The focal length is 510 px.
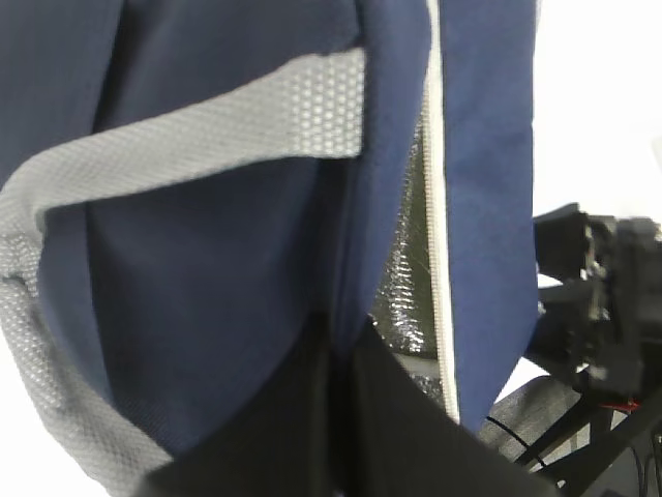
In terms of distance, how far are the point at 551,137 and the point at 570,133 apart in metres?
0.022

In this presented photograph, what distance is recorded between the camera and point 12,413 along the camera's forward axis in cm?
27.3

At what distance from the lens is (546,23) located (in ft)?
1.297

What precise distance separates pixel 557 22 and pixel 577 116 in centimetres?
7.7

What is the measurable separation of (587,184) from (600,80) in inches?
3.44

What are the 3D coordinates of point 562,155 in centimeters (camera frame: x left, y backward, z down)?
(-19.0, -42.1, -6.2)

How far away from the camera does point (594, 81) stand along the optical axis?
42.7cm

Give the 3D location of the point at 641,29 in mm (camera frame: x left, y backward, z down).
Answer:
(-270, -446, -176)

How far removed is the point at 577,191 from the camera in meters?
0.435

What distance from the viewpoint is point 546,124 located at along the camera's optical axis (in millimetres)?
408

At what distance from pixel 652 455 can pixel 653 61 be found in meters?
0.379

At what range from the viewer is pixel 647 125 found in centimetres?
46.3

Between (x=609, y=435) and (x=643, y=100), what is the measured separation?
0.320 metres

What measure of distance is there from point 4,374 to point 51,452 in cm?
5.0

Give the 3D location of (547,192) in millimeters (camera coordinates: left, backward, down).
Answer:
(-177, -419, -32)

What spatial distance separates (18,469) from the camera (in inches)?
10.85

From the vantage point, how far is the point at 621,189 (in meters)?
0.460

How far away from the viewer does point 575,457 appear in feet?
1.682
